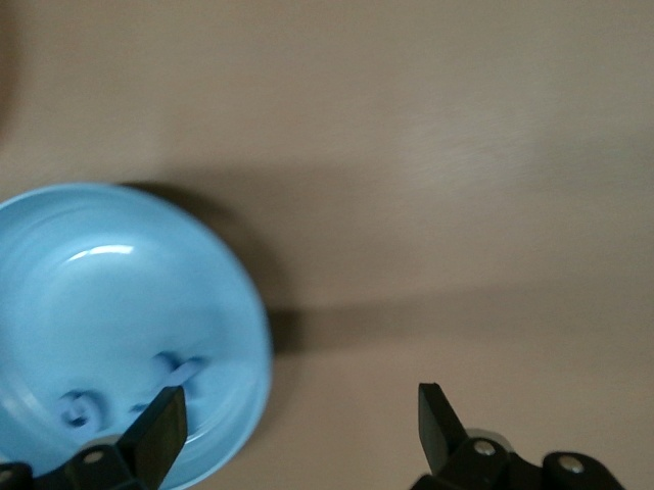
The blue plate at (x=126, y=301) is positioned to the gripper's left.
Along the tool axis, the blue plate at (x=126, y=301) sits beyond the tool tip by 9 centimeters.
